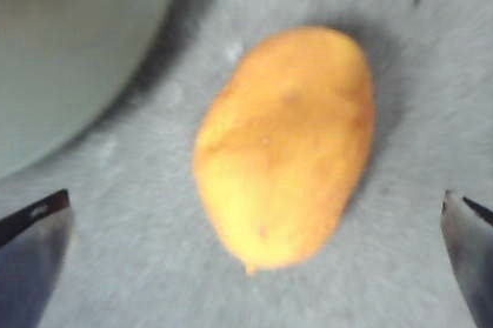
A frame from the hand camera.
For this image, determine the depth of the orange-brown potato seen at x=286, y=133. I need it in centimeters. 18.5 centimetres.
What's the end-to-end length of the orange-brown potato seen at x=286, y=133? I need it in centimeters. 9.3 centimetres.
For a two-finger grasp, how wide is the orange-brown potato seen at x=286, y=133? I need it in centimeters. 6.2 centimetres.
